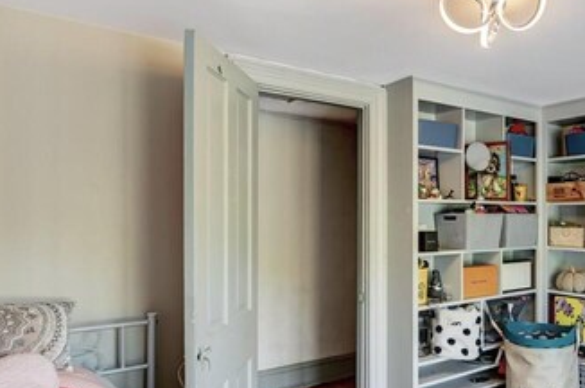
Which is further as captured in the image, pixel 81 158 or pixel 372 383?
pixel 372 383

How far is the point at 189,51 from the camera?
6.18ft

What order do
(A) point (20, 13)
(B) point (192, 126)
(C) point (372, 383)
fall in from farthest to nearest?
1. (C) point (372, 383)
2. (A) point (20, 13)
3. (B) point (192, 126)

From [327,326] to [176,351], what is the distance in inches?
72.9

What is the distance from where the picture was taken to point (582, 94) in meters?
2.86

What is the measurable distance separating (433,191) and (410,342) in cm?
95

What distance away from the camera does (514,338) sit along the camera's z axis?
2762 millimetres

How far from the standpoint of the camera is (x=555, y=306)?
314cm

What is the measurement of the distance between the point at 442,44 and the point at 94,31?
155 cm

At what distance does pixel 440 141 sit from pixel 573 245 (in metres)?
1.27

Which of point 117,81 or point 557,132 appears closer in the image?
point 117,81

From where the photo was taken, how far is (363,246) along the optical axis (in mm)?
2877

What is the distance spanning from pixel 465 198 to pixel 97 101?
6.86ft

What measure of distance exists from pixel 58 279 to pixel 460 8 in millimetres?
1969

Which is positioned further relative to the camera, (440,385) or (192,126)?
(440,385)

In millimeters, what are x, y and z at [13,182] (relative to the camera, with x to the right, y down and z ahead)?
(-1088, -37, 2173)

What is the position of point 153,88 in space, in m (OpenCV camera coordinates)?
(-0.62, -0.49, 2.42)

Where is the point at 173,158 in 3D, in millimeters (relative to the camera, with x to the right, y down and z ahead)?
(-542, -161, 2448)

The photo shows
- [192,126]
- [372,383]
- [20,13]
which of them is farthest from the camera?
[372,383]

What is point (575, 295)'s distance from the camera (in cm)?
299

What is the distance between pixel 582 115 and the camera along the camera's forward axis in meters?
3.02

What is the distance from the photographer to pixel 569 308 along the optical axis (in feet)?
9.98

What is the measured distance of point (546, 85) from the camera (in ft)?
8.95
